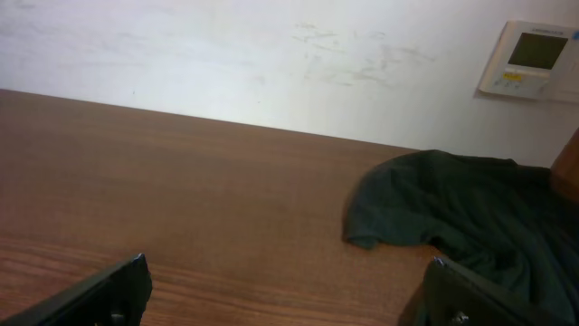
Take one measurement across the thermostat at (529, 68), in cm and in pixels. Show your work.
Real size ≈ 12.7 cm
Endpoints: (525, 97), (536, 23)
Size in the image = sqrt((536 - 525)^2 + (97 - 23)^2) = 75 px
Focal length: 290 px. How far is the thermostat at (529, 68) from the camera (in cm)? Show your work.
Distance from the camera = focal length * real size / size in the image = 290 * 12.7 / 75 = 49.1 cm
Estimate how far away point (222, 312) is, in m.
0.261
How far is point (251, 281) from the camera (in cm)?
29.4
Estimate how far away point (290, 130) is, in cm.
63.5
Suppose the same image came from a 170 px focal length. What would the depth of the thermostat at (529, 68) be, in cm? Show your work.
Distance from the camera = focal length * real size / size in the image = 170 * 12.7 / 75 = 28.8 cm
